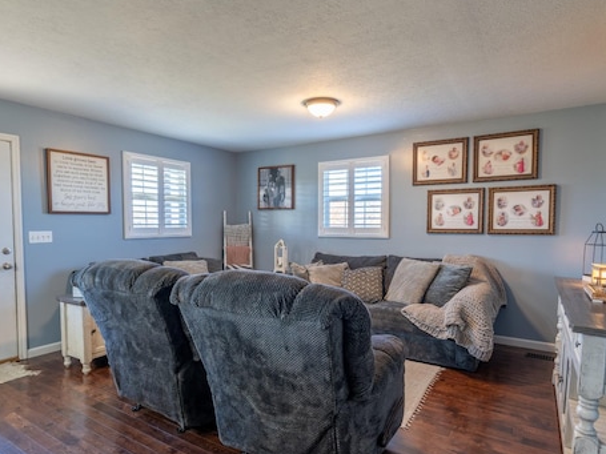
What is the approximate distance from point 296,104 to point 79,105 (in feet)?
6.89

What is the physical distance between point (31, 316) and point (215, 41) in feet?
10.6

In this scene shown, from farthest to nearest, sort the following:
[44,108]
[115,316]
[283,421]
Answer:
[44,108], [115,316], [283,421]

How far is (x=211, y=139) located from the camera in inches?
205

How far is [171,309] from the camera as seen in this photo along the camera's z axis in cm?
220

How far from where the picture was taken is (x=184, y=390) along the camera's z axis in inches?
91.8

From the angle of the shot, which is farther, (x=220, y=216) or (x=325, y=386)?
(x=220, y=216)

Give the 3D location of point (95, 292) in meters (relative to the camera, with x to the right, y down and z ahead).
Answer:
(-1.31, 0.41, 2.39)

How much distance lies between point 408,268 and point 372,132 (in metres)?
1.76

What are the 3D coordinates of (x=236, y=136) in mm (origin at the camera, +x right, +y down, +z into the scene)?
(-871, -1174, 5057)

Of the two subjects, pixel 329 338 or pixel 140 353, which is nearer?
pixel 329 338

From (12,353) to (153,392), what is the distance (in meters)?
2.17

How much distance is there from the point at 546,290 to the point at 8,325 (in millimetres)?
5337

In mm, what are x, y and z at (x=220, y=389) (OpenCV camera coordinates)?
(-440, 867, 2005)

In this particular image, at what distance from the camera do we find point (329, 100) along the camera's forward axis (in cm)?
349

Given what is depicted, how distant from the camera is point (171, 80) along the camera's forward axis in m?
3.08

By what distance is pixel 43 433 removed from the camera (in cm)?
236

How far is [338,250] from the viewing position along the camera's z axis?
531 centimetres

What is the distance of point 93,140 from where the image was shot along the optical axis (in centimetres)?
429

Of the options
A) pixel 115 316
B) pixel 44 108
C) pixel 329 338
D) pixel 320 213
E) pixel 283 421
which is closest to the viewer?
pixel 329 338

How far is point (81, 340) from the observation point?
3393 millimetres

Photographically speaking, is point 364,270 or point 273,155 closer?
point 364,270

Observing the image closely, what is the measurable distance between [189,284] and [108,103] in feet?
8.58
